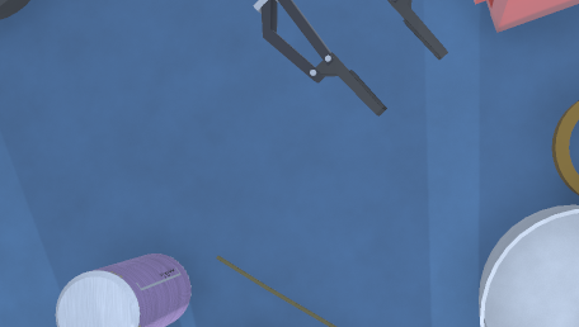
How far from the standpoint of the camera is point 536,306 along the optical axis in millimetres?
638

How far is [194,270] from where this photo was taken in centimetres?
70.7

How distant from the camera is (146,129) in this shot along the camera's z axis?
717mm

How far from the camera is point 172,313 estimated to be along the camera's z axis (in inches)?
26.17

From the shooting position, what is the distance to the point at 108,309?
0.592 m

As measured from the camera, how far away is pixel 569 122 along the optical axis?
614 millimetres

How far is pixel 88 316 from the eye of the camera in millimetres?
596

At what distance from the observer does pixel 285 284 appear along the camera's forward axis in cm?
68.9
